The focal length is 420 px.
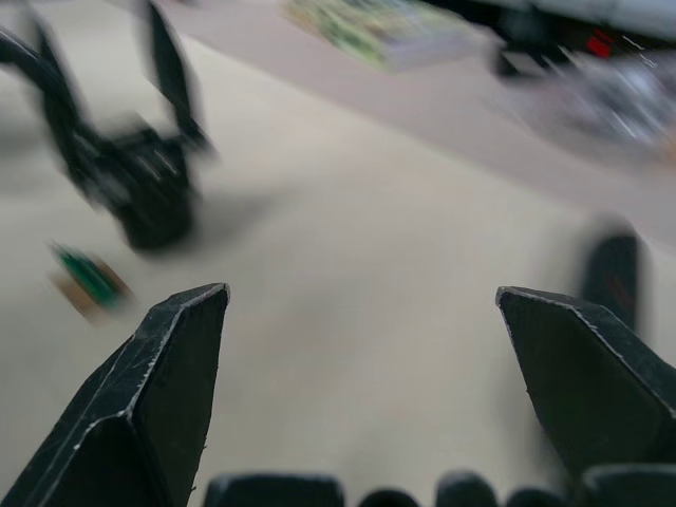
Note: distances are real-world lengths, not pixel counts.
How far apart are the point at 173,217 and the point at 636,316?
0.242m

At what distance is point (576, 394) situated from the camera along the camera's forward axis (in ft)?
0.243

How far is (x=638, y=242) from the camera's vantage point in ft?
0.747

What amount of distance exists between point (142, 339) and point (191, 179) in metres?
0.184

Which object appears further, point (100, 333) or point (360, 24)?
point (360, 24)

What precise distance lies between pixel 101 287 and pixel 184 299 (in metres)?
0.166

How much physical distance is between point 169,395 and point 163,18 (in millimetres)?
205

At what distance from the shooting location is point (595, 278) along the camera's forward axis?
0.209m

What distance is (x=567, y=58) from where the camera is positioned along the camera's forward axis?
50.3cm

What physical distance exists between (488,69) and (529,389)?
488 millimetres

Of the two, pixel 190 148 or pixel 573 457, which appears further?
pixel 190 148

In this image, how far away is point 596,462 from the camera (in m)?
0.069

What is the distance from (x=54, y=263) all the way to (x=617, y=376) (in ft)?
0.882

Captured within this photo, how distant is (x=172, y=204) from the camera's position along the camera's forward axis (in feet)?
0.758

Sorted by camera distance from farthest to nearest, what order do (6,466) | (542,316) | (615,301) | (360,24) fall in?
(360,24)
(615,301)
(6,466)
(542,316)

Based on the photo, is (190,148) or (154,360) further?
(190,148)

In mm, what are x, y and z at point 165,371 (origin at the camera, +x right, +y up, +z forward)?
(-28, -19, 65)

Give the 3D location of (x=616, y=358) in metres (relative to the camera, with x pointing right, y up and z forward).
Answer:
(0.043, -0.016, 0.065)

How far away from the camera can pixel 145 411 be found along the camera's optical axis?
0.060 metres

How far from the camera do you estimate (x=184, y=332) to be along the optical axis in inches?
2.89

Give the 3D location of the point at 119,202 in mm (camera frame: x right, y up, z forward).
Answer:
(-119, 28, 217)

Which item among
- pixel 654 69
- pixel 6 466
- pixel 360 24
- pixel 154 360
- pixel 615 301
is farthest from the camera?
pixel 360 24

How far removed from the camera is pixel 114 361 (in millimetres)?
65
